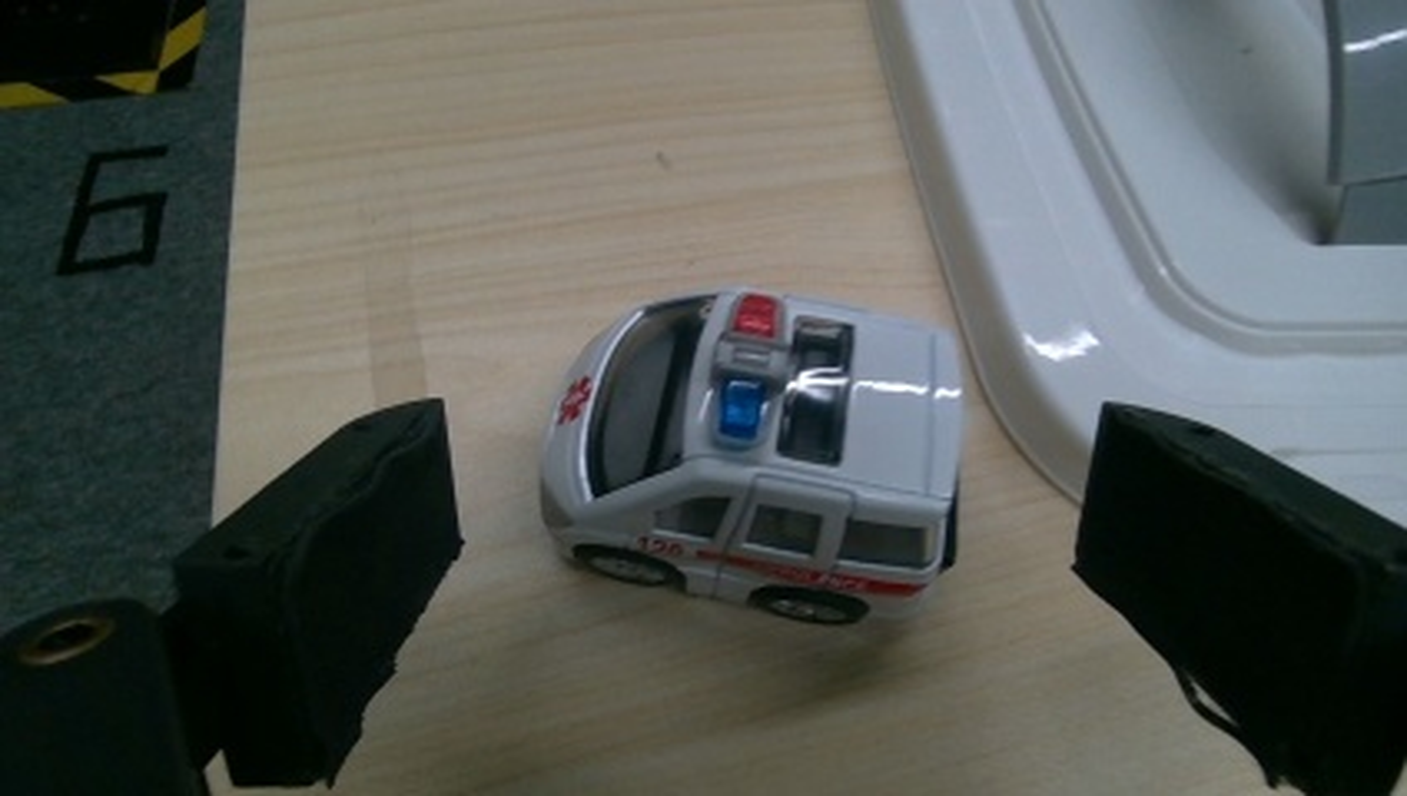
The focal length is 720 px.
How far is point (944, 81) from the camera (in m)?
0.17
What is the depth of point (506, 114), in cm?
16.7
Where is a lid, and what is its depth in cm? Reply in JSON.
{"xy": [1163, 200], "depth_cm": 15.0}
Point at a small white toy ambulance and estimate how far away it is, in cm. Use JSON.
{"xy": [754, 456], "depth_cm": 8.9}
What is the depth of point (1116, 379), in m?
0.13
